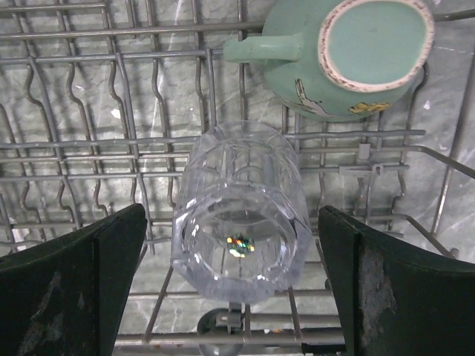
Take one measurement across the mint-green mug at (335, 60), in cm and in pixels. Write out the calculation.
Actual size ≈ 9.6 cm
Edge pixels: (228, 60), (424, 60)
Size in the image = 424 - 228 = 196 px
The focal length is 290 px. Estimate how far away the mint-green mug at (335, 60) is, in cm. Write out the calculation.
Depth = focal length · actual size / size in the image = 290 · 9.6 / 196 = 14.2 cm
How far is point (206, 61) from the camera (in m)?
0.197
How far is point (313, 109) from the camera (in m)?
0.169
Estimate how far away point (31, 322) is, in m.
0.068
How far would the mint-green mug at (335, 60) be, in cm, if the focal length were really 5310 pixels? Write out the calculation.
Depth = focal length · actual size / size in the image = 5310 · 9.6 / 196 = 260.1 cm
